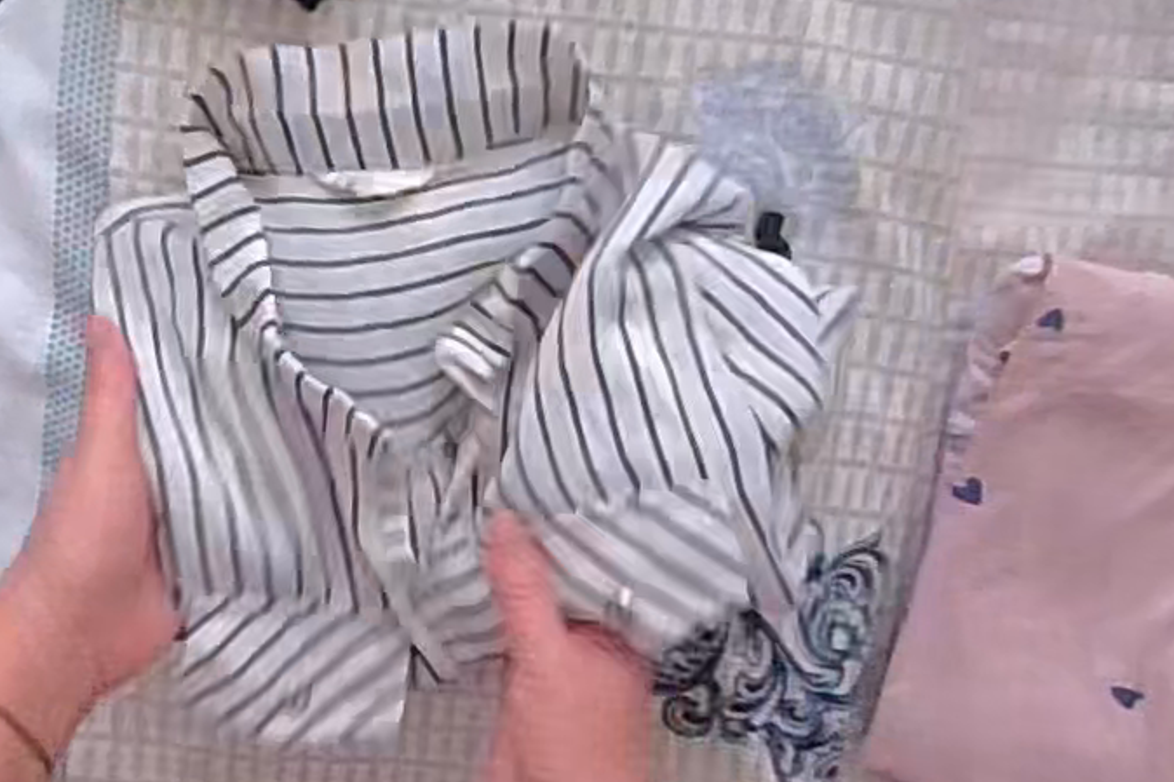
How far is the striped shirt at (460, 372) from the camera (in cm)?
43.7
